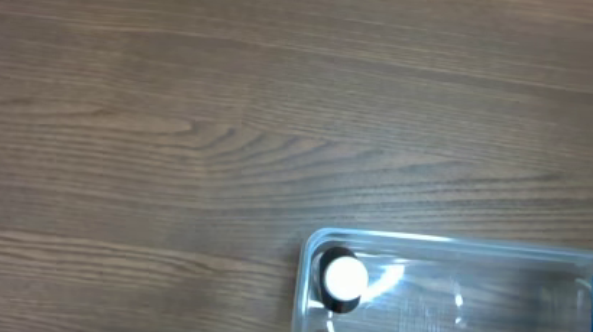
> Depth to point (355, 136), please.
about 465 millimeters
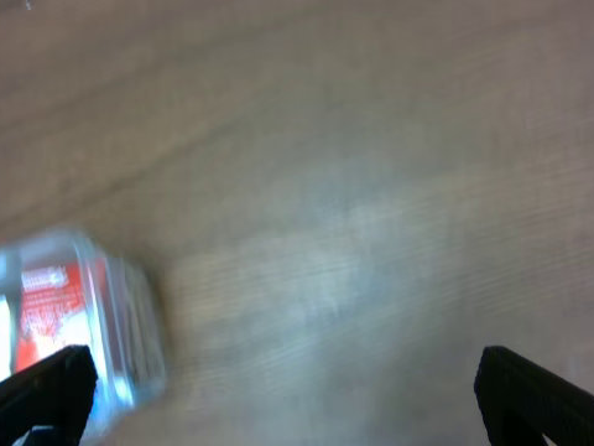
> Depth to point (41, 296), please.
about 289 millimeters
